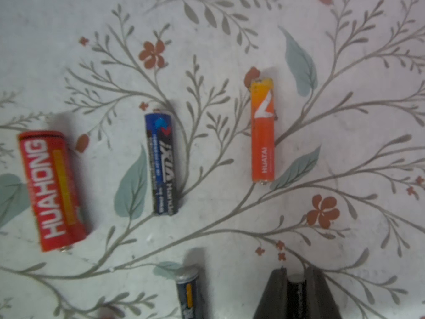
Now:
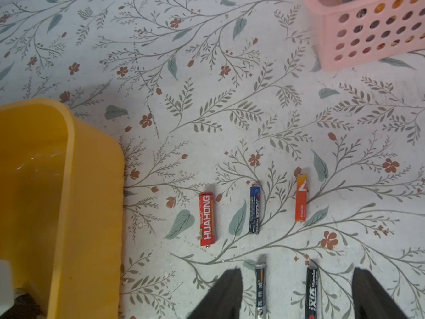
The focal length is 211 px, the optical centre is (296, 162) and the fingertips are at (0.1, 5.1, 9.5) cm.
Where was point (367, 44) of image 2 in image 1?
out of view
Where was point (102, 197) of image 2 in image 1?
out of view
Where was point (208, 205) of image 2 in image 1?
[45, 162]
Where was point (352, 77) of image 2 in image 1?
out of view
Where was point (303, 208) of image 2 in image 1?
[268, 155]
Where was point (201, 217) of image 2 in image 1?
[31, 191]
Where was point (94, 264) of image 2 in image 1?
out of view
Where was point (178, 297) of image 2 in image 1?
out of view
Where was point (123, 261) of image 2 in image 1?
out of view
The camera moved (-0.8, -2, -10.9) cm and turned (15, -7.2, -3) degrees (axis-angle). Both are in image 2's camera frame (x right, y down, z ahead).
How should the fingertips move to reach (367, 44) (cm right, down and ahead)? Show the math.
Same point in image 1: out of view, so can't triangulate
Depth: about 20.8 cm
Right of the camera: about 7.0 cm
Down from the camera: about -10.9 cm
From the fingertips = (right, down, depth) - fingertips = (7.0, -10.9, 20.8) - (0.1, 5.1, 9.5) = (6.9, -16.0, 11.3) cm
If I closed now, would that point be between the fingertips? no
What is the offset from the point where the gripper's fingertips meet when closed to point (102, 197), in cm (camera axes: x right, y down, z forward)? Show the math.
Same point in image 1: out of view, so can't triangulate
Depth: about 19.6 cm
Right of the camera: about -18.0 cm
Down from the camera: about 3.1 cm
From the fingertips = (right, down, depth) - fingertips = (-18.0, 3.1, 19.6) - (0.1, 5.1, 9.5) = (-18.1, -2.0, 10.1) cm
If I closed now, would that point be between the fingertips? no
